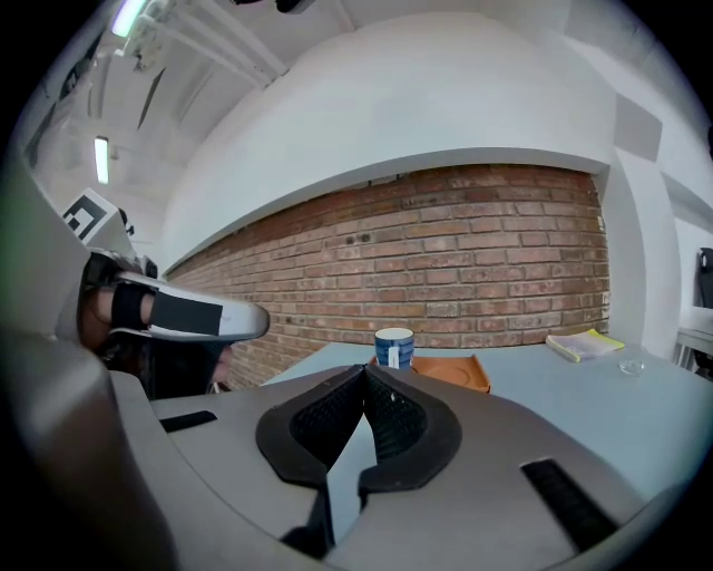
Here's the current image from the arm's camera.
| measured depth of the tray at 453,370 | 29.7cm. |
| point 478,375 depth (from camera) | 25.7cm. |
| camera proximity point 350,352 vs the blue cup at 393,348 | The blue cup at 393,348. |
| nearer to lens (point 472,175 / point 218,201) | Point 472,175. |
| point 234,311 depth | 9.2cm. |
